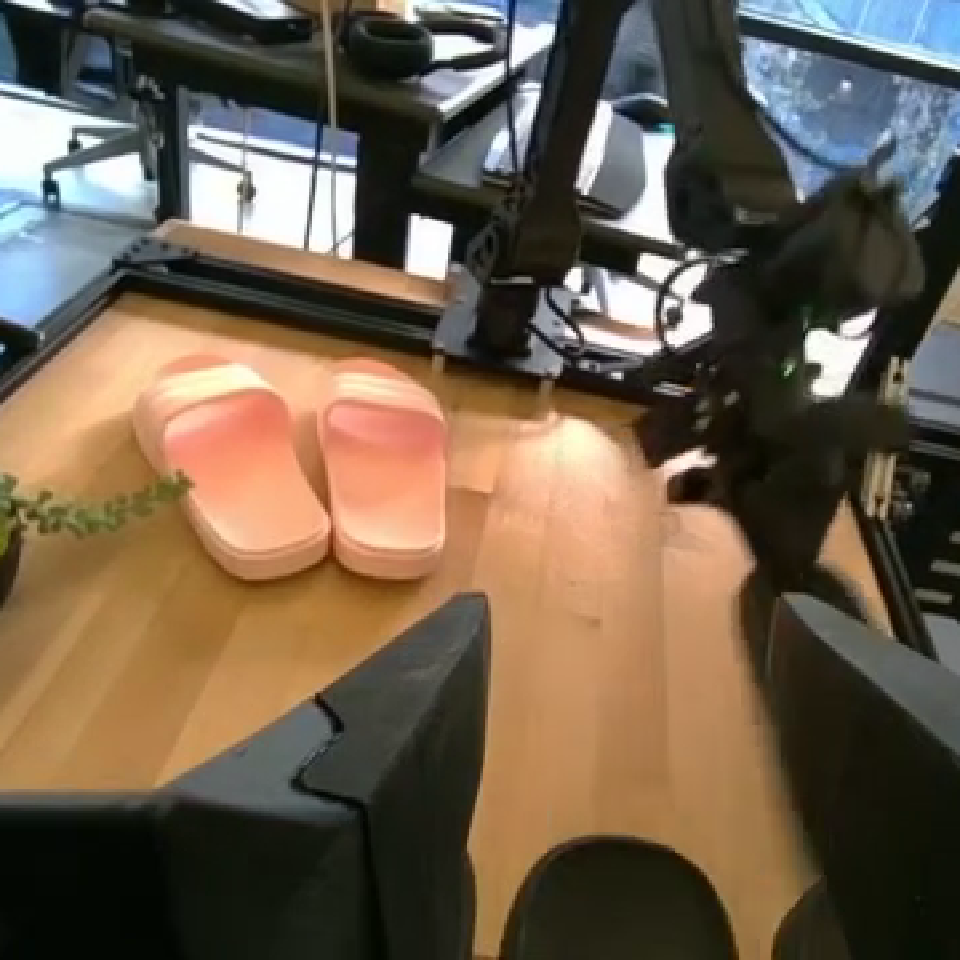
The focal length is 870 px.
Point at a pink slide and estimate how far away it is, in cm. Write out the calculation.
Location: (212, 417)
Edges: (185, 501), (292, 431)
Size in the image = √((292 - 185)² + (501 - 431)²) = 128 px
Actual size ≈ 9.6 cm
Distance from the camera = focal length × actual size / size in the image = 870 × 9.6 / 128 = 65.2 cm
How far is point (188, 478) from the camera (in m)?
0.593
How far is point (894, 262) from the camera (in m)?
0.471
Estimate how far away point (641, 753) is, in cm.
53.2
